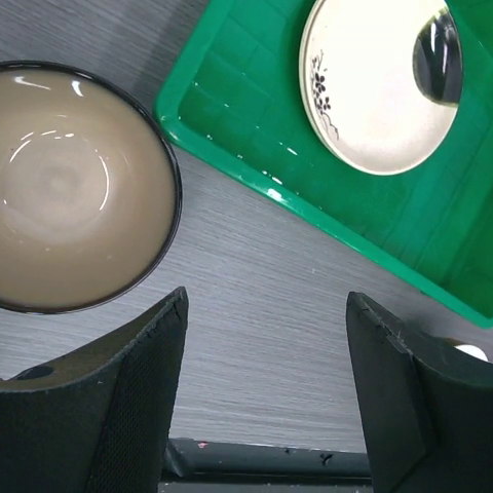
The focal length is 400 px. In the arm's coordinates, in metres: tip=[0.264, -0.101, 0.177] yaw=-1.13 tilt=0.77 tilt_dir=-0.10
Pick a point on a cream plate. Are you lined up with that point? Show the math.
Cream plate: at (380, 61)
Going straight down, the gripper lands at: (171, 226)
Gap right in the picture ≈ 0.169 m
Gap up in the picture ≈ 0.123 m
Picture right, in the arm's axes = (cos(yaw), sin(yaw)) = (cos(-1.13), sin(-1.13)) = (0.427, -0.904)
Picture up, in the arm's axes = (-sin(yaw), cos(yaw)) = (0.904, 0.427)
Move = gap right × picture right + gap up × picture up = 0.169 × (0.427, -0.904) + 0.123 × (0.904, 0.427) = (0.183, -0.100) m
Goal = tip + move = (0.264, -0.101) + (0.183, -0.100) = (0.447, -0.201) m
Length of the move = √(0.183² + (-0.100)²) = 0.209 m
Lined up (within 0.02 m)? 0.209 ≥ 0.02, so no
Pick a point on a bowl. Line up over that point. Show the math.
Bowl: at (66, 180)
Going straight down, the gripper lands at: (171, 226)
Gap right in the picture ≈ -0.064 m
Gap up in the picture ≈ 0.036 m
Picture right, in the arm's axes = (cos(yaw), sin(yaw)) = (cos(-1.13), sin(-1.13)) = (0.427, -0.904)
Picture up, in the arm's axes = (-sin(yaw), cos(yaw)) = (0.904, 0.427)
Move = gap right × picture right + gap up × picture up = -0.064 × (0.427, -0.904) + 0.036 × (0.904, 0.427) = (0.005, 0.073) m
Goal = tip + move = (0.264, -0.101) + (0.005, 0.073) = (0.269, -0.028) m
Length of the move = √(0.005² + 0.073²) = 0.073 m
Lined up before moving (within 0.02 m)? 0.073 ≥ 0.02, so no
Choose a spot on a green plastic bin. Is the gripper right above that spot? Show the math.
Green plastic bin: at (430, 223)
Going straight down, the gripper lands at: (171, 226)
Gap right in the picture ≈ 0.255 m
Gap up in the picture ≈ -0.017 m
Picture right, in the arm's axes = (cos(yaw), sin(yaw)) = (cos(-1.13), sin(-1.13)) = (0.427, -0.904)
Picture up, in the arm's axes = (-sin(yaw), cos(yaw)) = (0.904, 0.427)
Move = gap right × picture right + gap up × picture up = 0.255 × (0.427, -0.904) + (-0.017) × (0.904, 0.427) = (0.094, -0.238) m
Goal = tip + move = (0.264, -0.101) + (0.094, -0.238) = (0.358, -0.339) m
Length of the move = √(0.094² + (-0.238)²) = 0.256 m
Lined up (within 0.02 m)? 0.256 ≥ 0.02, so no
